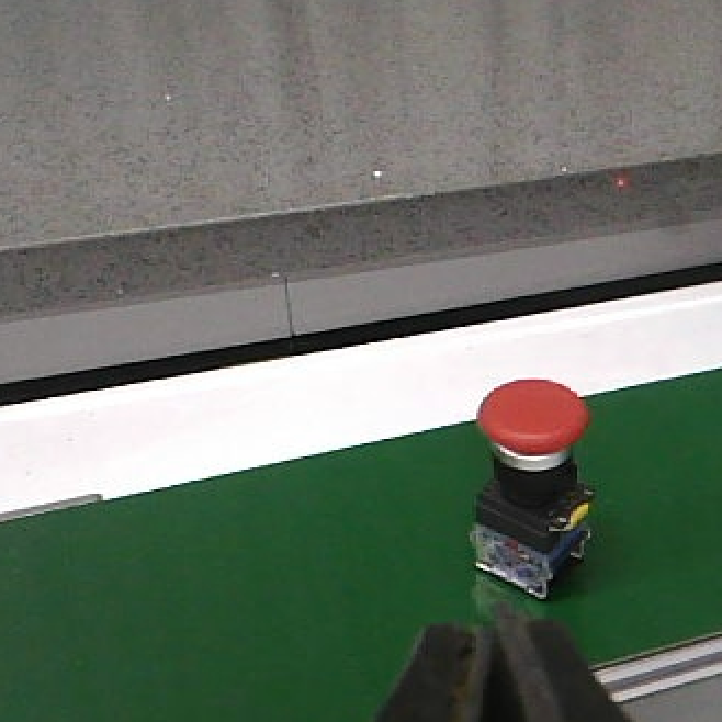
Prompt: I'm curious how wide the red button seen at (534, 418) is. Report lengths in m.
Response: 0.037 m

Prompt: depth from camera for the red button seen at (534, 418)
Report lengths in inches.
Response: 14.1 in

